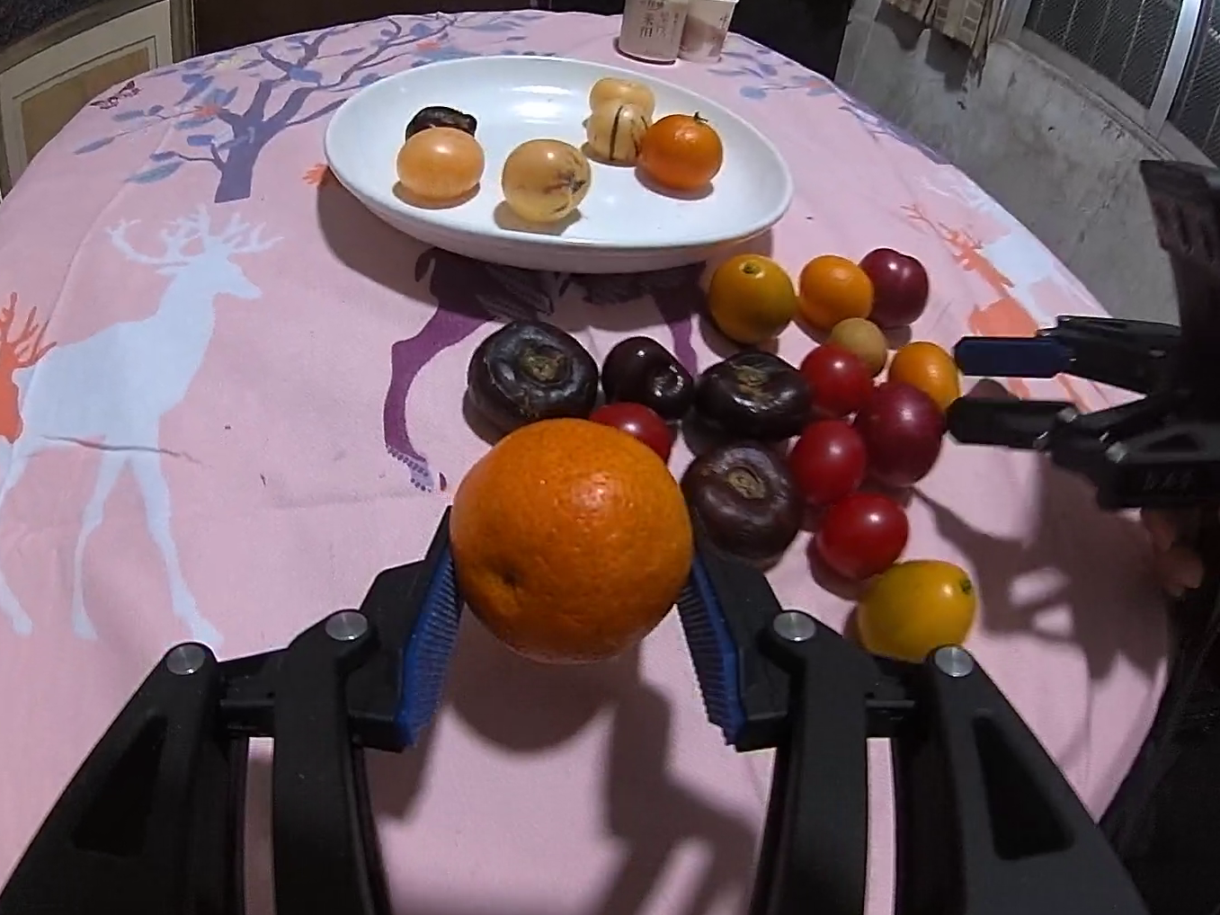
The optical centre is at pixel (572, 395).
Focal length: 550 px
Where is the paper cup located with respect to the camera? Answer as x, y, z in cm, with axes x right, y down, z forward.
(15.4, -40.1, 49.2)
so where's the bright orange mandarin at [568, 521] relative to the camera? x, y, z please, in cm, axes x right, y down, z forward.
(0.0, 2.2, 8.8)
